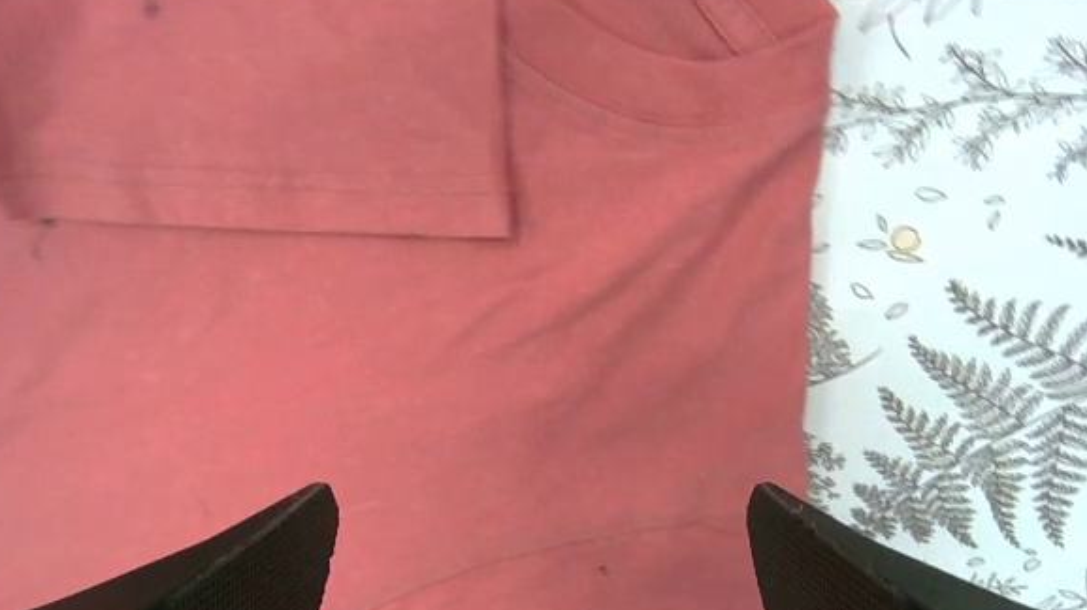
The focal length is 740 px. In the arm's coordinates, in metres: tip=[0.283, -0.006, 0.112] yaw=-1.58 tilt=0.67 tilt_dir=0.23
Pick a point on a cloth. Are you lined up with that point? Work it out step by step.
Cloth: pixel (511, 362)
Where the gripper would land, going straight down: (600, 394)
Gap right in the picture ≈ -0.030 m
Gap up in the picture ≈ 0.011 m
Picture right, in the arm's axes = (cos(yaw), sin(yaw)) = (cos(-1.58), sin(-1.58)) = (-0.009, -1.000)
Picture up, in the arm's axes = (-sin(yaw), cos(yaw)) = (1.000, -0.009)
Move = gap right * picture right + gap up * picture up = -0.030 * (-0.009, -1.000) + 0.011 * (1.000, -0.009) = (0.011, 0.030) m
Goal = tip + move = (0.283, -0.006) + (0.011, 0.030) = (0.294, 0.024) m
Distance to move = sqrt(0.011^2 + 0.030^2) = 0.032 m
Lined up (within 0.02 m)? 0.032 >= 0.02, so no
